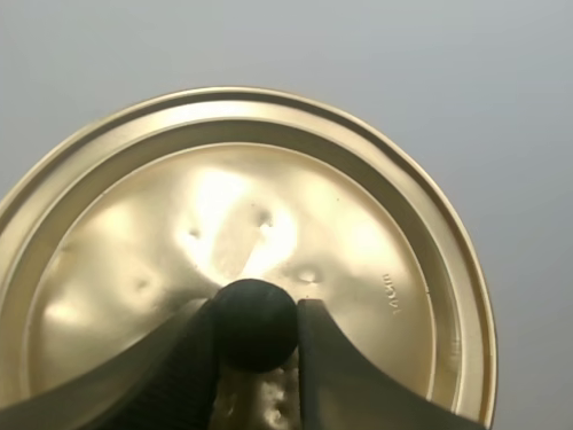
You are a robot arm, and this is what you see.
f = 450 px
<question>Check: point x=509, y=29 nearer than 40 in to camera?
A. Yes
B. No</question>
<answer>A</answer>
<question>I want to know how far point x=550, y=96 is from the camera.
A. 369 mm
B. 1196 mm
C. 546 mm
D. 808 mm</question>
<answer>A</answer>
